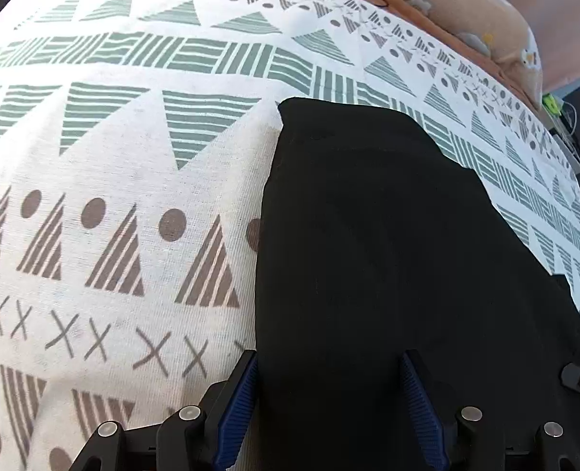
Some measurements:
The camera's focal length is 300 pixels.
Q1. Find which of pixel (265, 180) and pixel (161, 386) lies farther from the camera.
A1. pixel (265, 180)

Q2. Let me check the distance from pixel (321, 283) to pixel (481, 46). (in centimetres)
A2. 82.1 cm

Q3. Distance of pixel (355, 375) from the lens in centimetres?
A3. 11.0 cm

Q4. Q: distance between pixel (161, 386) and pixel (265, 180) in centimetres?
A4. 11.6 cm

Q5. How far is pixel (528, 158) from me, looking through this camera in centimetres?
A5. 36.2 cm

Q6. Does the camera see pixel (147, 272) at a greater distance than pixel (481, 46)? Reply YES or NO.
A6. NO

